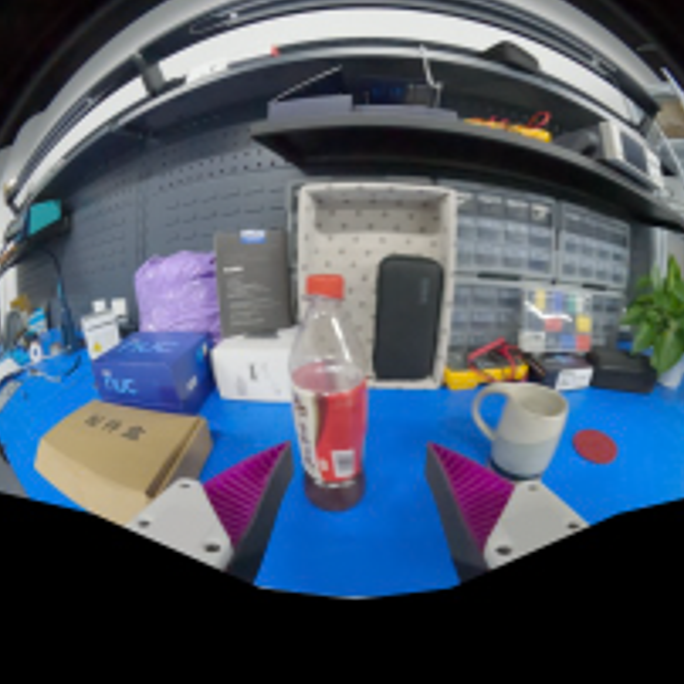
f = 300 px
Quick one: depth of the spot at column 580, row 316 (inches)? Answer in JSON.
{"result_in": 18.3}
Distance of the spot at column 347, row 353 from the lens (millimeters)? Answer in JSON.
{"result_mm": 227}
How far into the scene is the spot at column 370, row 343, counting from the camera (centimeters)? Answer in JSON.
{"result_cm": 54.2}
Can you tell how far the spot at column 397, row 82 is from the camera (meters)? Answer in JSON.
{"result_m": 0.424}
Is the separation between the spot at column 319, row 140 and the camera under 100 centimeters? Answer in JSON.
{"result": true}
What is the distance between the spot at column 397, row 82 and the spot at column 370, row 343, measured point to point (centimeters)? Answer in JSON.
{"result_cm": 55.6}
